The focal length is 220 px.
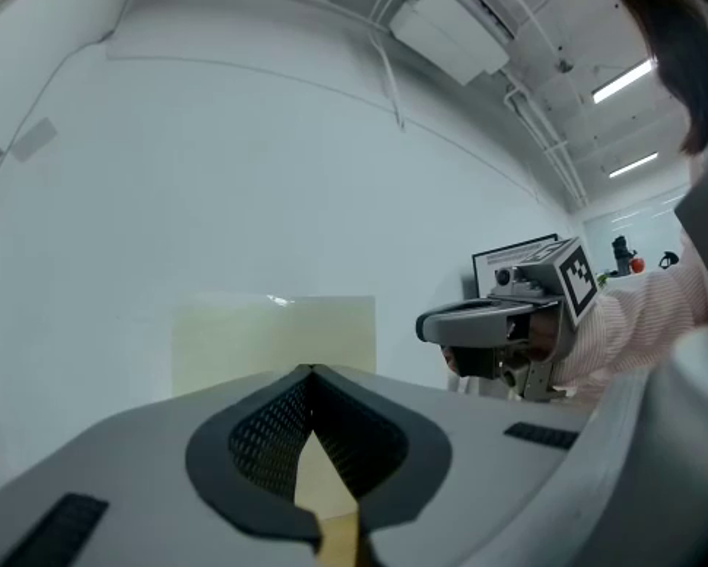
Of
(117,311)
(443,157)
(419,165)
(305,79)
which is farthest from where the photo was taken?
(443,157)

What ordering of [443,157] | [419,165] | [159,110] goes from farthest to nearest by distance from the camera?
[443,157]
[419,165]
[159,110]

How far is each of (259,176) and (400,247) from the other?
68.0 centimetres

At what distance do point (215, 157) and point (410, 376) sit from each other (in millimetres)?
1194

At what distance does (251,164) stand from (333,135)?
439 mm

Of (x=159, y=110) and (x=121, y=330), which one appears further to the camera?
(x=159, y=110)

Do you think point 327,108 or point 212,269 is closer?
point 212,269

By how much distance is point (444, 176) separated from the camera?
51.30 inches

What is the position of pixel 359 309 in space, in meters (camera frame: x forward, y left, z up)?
(0.291, -0.008, -0.034)

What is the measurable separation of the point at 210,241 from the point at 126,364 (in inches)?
18.56

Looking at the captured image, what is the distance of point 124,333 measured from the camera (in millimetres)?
440

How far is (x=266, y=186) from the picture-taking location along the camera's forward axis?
2.331 ft

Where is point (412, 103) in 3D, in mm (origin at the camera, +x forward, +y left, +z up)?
(1305, -480, 1295)

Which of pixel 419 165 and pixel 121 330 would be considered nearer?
pixel 121 330

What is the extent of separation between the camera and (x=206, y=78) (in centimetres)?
58.9

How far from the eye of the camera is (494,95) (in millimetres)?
2139

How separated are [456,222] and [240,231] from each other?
3.937 feet

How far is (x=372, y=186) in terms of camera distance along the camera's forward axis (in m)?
0.968

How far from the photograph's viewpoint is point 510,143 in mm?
2399

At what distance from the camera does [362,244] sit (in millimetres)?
896

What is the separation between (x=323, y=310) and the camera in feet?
0.893

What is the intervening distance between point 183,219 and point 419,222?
1.044m

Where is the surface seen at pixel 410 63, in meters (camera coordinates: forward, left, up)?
(1.523, -0.650, 2.073)
